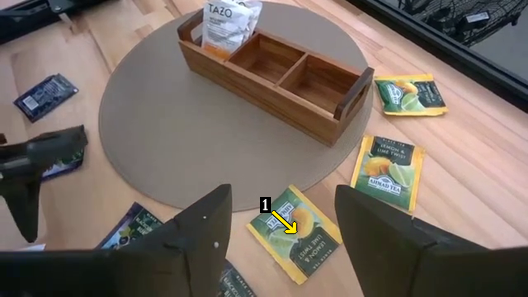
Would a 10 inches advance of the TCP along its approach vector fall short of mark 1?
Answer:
No
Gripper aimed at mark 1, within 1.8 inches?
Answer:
No
